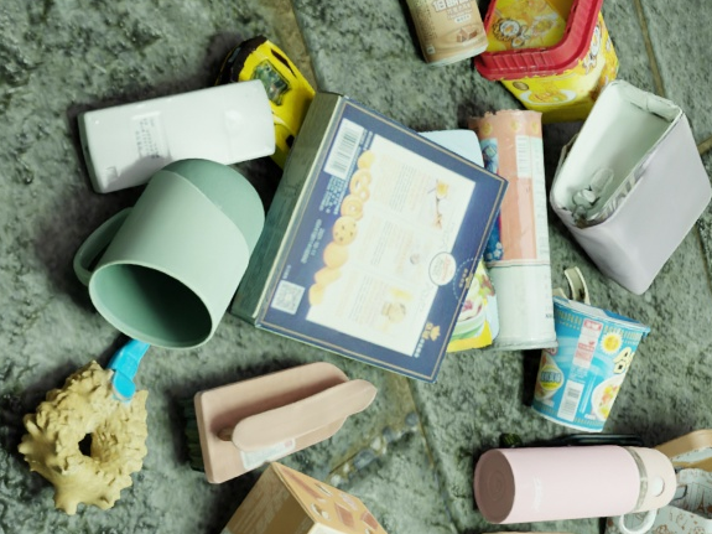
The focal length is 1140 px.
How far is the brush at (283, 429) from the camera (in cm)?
82.2
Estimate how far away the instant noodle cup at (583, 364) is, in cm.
107.5
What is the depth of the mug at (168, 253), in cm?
74.2
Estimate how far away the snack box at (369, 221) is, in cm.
88.2
